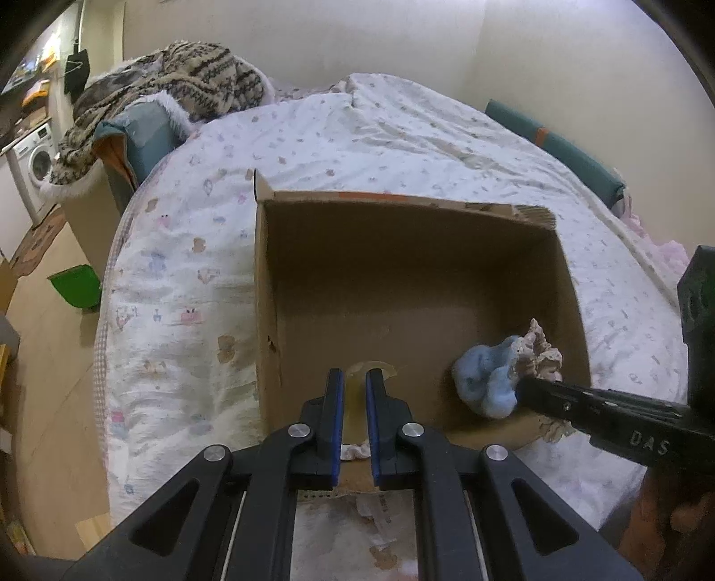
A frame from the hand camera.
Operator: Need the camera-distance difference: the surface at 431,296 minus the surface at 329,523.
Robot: The surface at 431,296 sits 0.116 m further back.
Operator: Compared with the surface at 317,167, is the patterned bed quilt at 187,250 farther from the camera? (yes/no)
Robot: No.
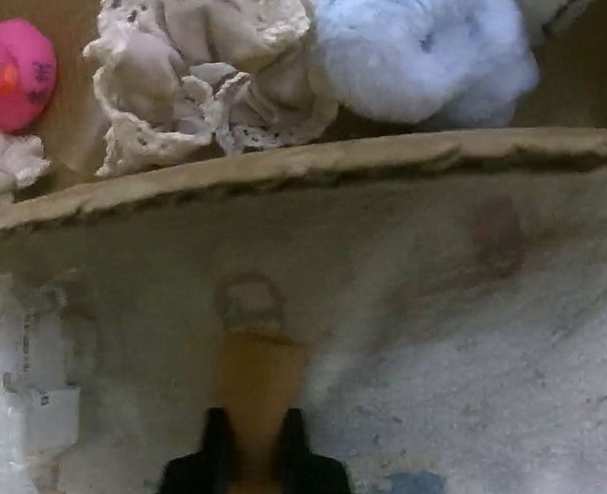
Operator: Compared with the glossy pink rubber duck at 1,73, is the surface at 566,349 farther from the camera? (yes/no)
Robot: No.
